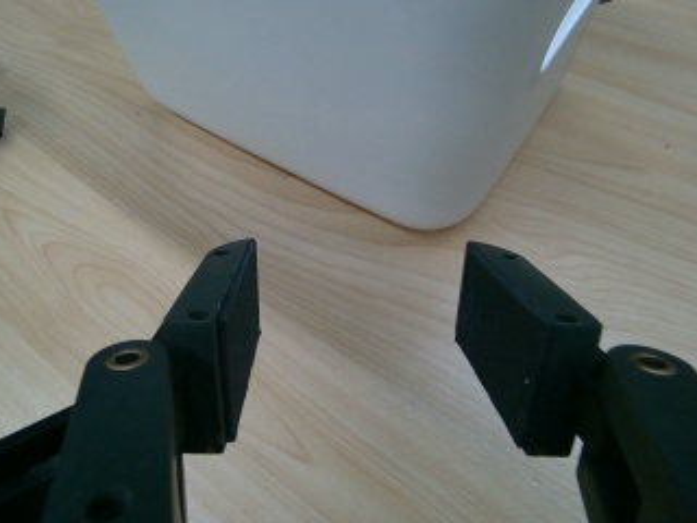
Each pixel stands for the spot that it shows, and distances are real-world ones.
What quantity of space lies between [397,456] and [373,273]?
0.091 m

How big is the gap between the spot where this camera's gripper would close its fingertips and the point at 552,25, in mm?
115

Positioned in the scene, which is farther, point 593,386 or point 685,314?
point 685,314

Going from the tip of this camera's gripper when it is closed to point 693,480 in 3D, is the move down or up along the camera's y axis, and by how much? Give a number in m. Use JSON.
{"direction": "down", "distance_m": 0.016}

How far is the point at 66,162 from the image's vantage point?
0.307m

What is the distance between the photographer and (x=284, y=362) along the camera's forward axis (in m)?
0.232

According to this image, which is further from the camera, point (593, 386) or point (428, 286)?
point (428, 286)

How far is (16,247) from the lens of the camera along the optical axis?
0.277 meters

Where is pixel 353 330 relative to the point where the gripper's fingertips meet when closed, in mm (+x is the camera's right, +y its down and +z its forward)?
(0, 28, 126)

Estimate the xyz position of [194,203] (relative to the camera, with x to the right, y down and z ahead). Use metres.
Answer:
(-0.093, -0.035, 0.283)

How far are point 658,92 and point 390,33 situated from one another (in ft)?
0.738

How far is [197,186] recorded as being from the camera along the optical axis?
0.289 metres

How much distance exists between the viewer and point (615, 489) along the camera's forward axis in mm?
67

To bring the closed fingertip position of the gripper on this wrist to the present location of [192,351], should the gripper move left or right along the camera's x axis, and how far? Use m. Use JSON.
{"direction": "left", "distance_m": 0.026}

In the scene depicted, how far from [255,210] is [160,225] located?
0.059m

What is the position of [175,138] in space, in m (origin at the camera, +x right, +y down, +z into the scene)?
(-0.116, -0.083, 0.310)

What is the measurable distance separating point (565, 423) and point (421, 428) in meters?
0.144

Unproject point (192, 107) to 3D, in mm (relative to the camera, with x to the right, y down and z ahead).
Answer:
(-95, -93, 282)

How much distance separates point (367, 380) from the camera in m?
0.226

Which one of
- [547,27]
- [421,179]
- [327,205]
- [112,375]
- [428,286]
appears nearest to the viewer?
[112,375]

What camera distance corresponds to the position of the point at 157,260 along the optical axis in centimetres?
26.6

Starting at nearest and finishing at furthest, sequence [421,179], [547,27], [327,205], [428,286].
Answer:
[547,27] < [421,179] < [428,286] < [327,205]

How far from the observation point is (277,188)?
283 mm

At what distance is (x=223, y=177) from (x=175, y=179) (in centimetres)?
3.2

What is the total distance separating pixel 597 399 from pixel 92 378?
0.073 metres

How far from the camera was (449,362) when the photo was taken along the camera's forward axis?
0.747 feet

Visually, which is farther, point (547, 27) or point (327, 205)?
point (327, 205)
